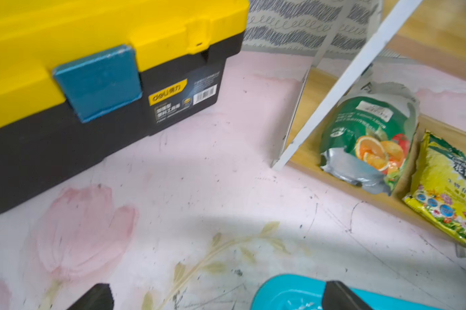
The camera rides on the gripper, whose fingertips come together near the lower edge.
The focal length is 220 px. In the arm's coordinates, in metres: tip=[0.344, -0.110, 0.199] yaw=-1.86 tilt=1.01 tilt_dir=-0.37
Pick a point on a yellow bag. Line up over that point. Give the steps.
Yellow bag: at (453, 194)
Spot straight below the gripper: (198, 305)
Error right in the image ≈ 0.320 m
Error up in the image ≈ 0.113 m
Image right, in the arm's axes = (cos(yaw), sin(yaw)) = (cos(-1.86), sin(-1.86)) = (-0.285, -0.958)
Image up, in the arm's axes = (-sin(yaw), cos(yaw)) = (0.958, -0.285)
Move = error right · image right + error up · image up = 0.320 · (-0.285, -0.958) + 0.113 · (0.958, -0.285) = (0.017, -0.339) m
New position = tip + move = (0.344, -0.110) + (0.017, -0.339) = (0.361, -0.449) m
Length of the move = √(0.017² + (-0.339)²) = 0.339 m
Lined up before moving (within 0.02 m)? 0.339 ≥ 0.02, so no
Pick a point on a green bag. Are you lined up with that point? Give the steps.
Green bag: at (369, 140)
Spot straight below the gripper: (198, 305)
Error right in the image ≈ 0.192 m
Error up in the image ≈ 0.157 m
Image right, in the arm's axes = (cos(yaw), sin(yaw)) = (cos(-1.86), sin(-1.86)) = (-0.285, -0.958)
Image up, in the arm's axes = (-sin(yaw), cos(yaw)) = (0.958, -0.285)
Move = error right · image right + error up · image up = 0.192 · (-0.285, -0.958) + 0.157 · (0.958, -0.285) = (0.096, -0.229) m
New position = tip + move = (0.344, -0.110) + (0.096, -0.229) = (0.440, -0.339) m
Length of the move = √(0.096² + (-0.229)²) = 0.248 m
Lined up (within 0.02 m)? 0.248 ≥ 0.02, so no
